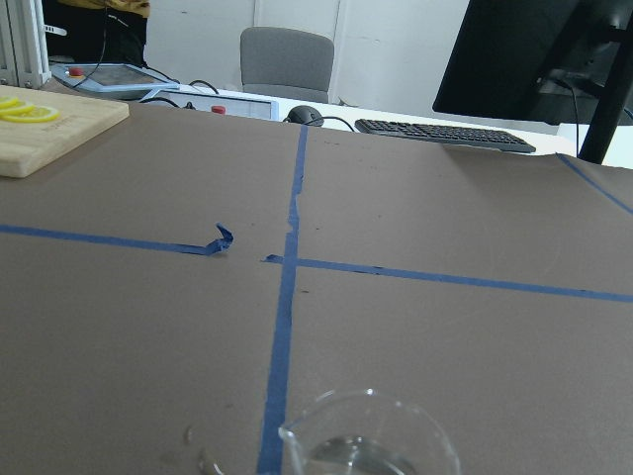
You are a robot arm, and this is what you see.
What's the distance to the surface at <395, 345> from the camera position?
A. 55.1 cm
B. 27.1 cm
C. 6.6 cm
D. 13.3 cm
B. 27.1 cm
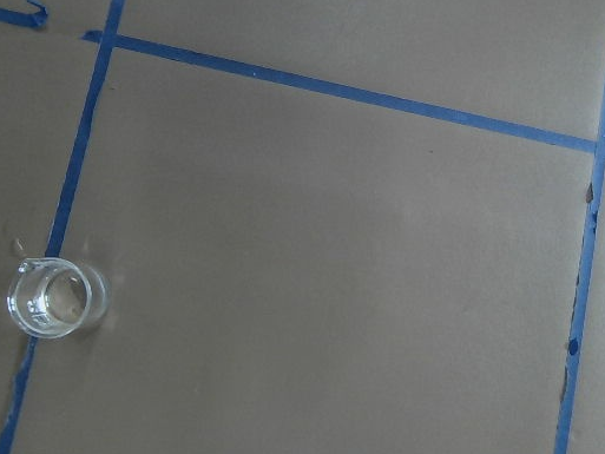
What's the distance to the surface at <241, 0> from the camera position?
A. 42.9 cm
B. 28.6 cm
A. 42.9 cm
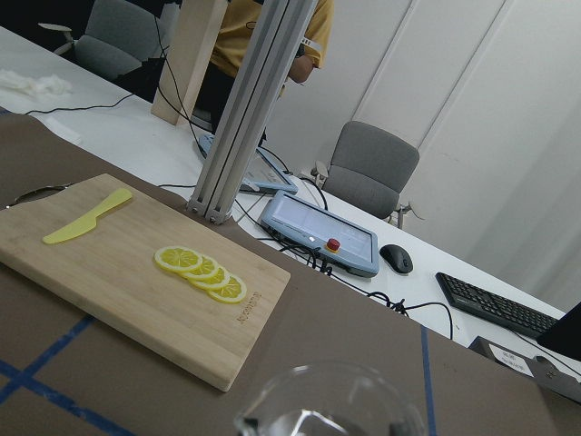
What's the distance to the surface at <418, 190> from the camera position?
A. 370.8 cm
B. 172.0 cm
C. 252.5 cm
C. 252.5 cm
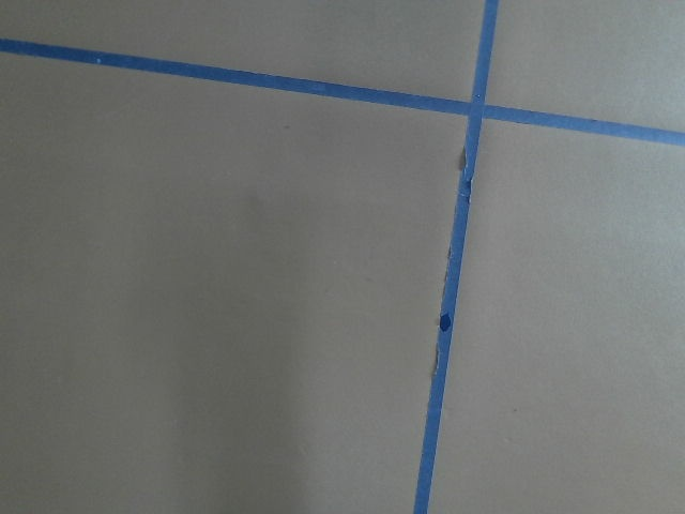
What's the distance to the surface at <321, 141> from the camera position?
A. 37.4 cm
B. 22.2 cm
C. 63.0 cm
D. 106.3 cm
A. 37.4 cm
